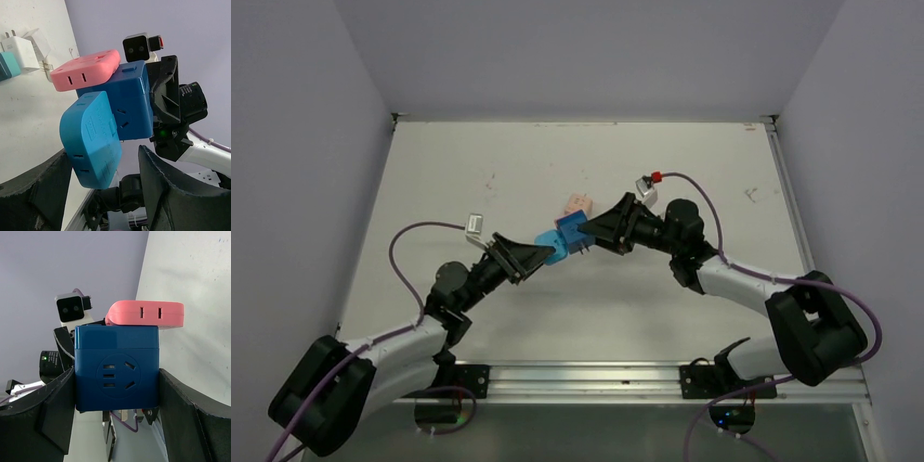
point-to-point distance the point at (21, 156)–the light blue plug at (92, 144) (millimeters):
237
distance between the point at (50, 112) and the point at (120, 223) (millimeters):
528
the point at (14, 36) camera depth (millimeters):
323
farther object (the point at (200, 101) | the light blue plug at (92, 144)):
point at (200, 101)
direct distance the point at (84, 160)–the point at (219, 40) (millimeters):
809
